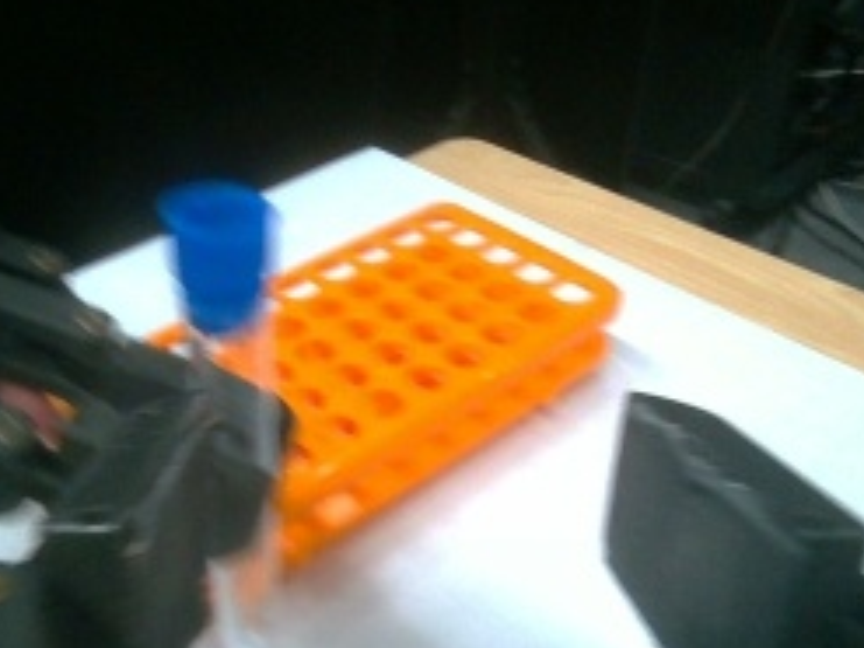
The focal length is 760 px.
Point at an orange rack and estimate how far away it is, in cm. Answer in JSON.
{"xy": [438, 324], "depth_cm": 33.7}
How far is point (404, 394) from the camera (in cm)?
30.6
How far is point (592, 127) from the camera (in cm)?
147.3
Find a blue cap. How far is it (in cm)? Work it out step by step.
Location: (218, 211)
Edges: (207, 182), (244, 321)
Size in pixels = sqrt((244 - 207)**2 + (321 - 182)**2) = 144 px
Real size ~ 2.3 cm
Distance = focal length * real size / size in pixels = 760 * 2.3 / 144 = 12.1 cm
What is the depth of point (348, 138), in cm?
145.8
